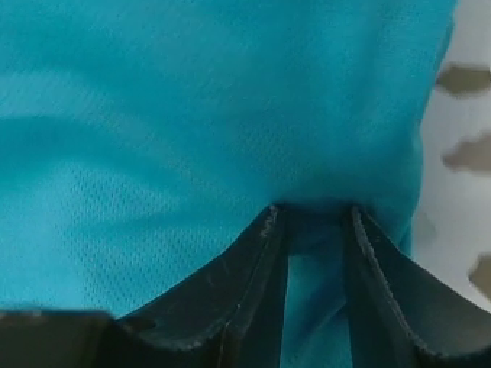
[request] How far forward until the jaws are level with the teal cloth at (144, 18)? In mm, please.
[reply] Roughly 37 millimetres.
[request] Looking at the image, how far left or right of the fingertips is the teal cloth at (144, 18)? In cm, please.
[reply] Estimate: 4.3 centimetres left.
